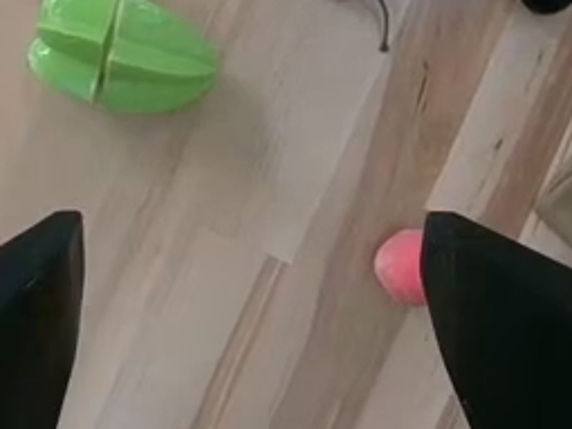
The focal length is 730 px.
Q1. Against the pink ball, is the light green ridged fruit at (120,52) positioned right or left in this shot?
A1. Left.

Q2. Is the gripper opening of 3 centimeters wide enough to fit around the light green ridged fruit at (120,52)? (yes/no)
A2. No.

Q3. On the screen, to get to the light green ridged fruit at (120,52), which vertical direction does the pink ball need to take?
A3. Up.

